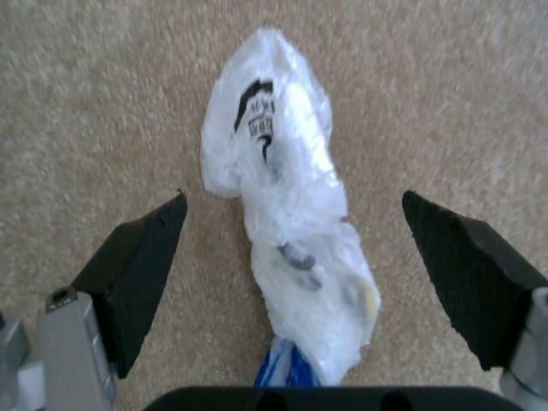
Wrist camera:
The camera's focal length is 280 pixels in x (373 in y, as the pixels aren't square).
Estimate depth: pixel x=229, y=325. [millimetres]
approximately 173 mm
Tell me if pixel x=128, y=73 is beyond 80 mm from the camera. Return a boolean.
true
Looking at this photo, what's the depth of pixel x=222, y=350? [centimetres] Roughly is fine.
approximately 17 cm
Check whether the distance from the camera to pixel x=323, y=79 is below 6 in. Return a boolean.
false
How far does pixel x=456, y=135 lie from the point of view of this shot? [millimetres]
approximately 208 mm
